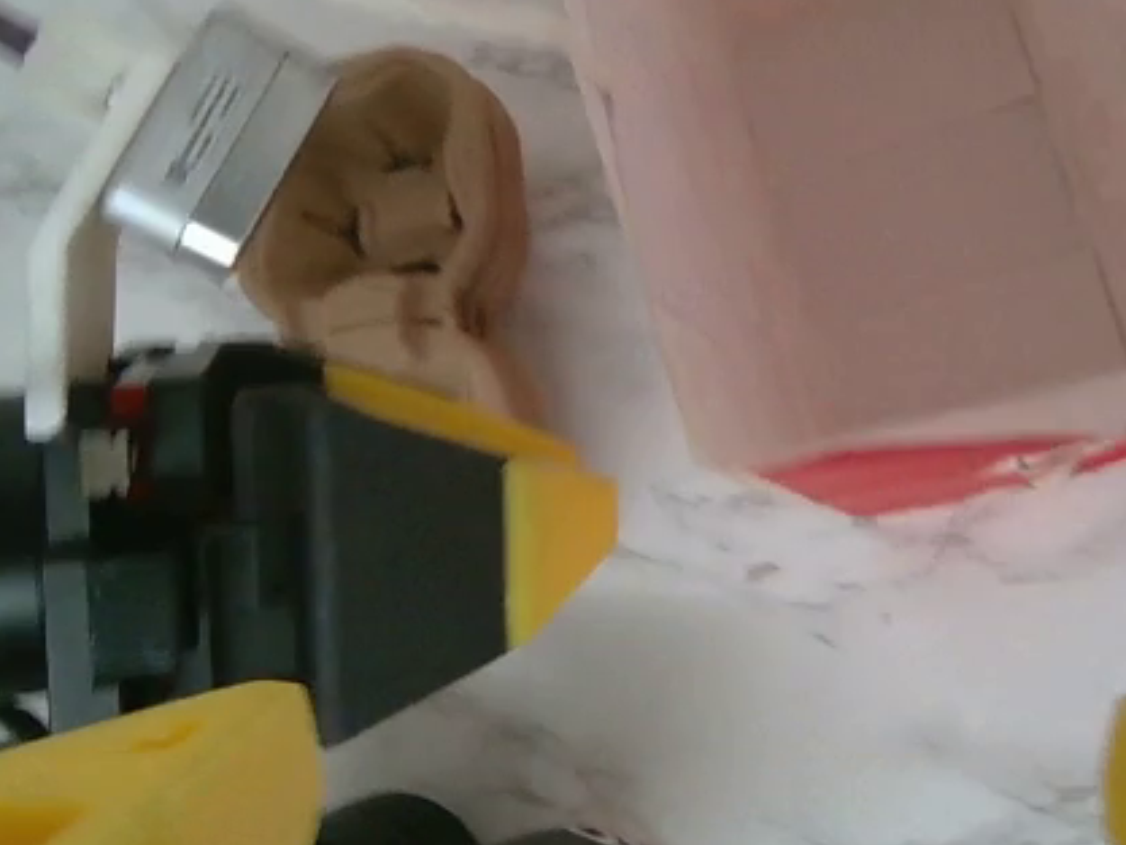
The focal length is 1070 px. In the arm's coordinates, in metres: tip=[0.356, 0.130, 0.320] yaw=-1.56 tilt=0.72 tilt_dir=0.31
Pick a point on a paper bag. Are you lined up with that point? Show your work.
Paper bag: at (1038, 98)
Going straight down, the gripper lands at: (923, 636)
Gap right in the image ≈ 0.053 m
Gap up in the image ≈ 0.201 m
Image right, in the arm's axes = (cos(yaw), sin(yaw)) = (cos(-1.56), sin(-1.56)) = (0.011, -1.000)
Image up, in the arm's axes = (-sin(yaw), cos(yaw)) = (1.000, 0.011)
Move = gap right × image right + gap up × image up = 0.053 × (0.011, -1.000) + 0.201 × (1.000, 0.011) = (0.202, -0.051) m
Target = tip + move = (0.356, 0.130) + (0.202, -0.051) = (0.558, 0.079) m
Distance to move = √(0.202² + (-0.051)²) = 0.208 m
Lined up (within 0.02 m)? 0.208 ≥ 0.02, so no
